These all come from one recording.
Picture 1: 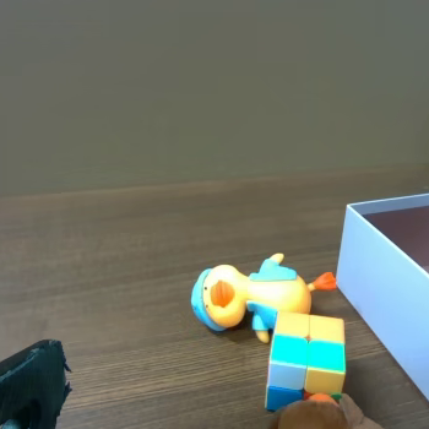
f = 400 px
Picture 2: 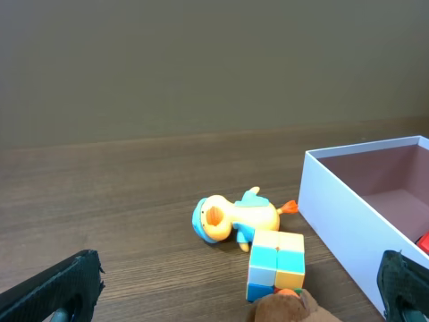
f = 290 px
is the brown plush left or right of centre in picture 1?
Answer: Right.
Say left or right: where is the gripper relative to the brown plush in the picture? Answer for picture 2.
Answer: Left.
